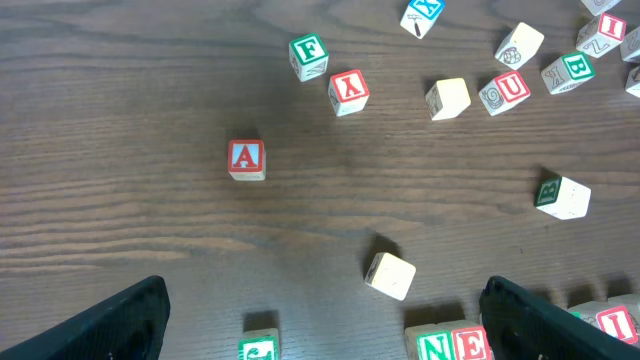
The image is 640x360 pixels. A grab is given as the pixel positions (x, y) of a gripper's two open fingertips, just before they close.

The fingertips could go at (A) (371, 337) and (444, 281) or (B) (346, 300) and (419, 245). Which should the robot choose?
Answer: B

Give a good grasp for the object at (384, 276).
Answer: [[358, 261], [412, 287]]

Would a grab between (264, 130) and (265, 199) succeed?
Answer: Yes

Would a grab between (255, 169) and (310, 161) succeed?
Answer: No

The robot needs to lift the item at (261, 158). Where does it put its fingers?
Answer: [[221, 165], [277, 163]]

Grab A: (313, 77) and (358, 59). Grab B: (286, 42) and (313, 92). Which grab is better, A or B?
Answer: B

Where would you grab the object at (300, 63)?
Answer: [[284, 72], [330, 55]]

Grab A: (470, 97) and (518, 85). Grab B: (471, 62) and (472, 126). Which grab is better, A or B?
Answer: A

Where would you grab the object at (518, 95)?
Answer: [[470, 75], [529, 109]]

